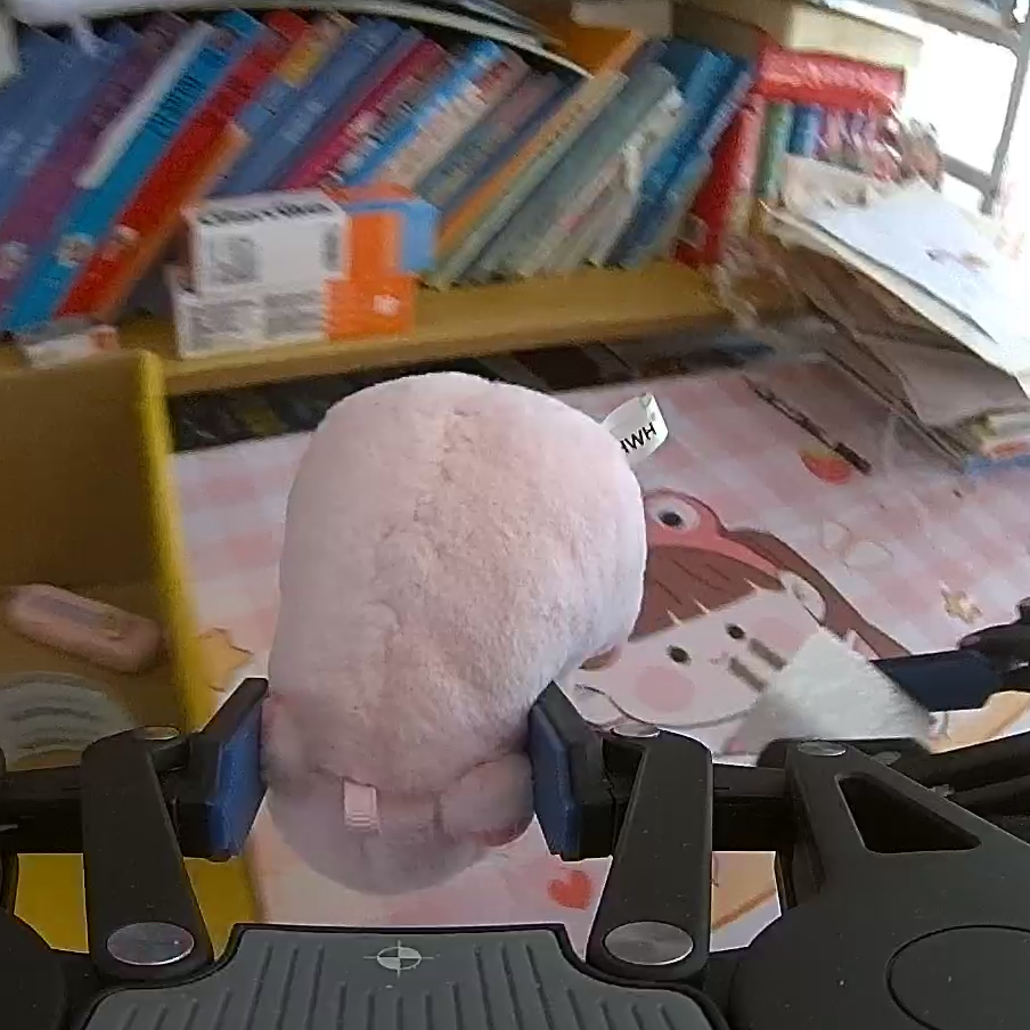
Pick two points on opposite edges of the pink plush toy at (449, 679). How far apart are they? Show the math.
Actual span ≈ 8.8 cm
Edge pixels: (427, 886), (483, 378)
Span in pixels = √((483 - 427)² + (886 - 378)²) = 511 px
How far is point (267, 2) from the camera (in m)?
0.429
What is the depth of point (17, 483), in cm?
33.4
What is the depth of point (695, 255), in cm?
65.1
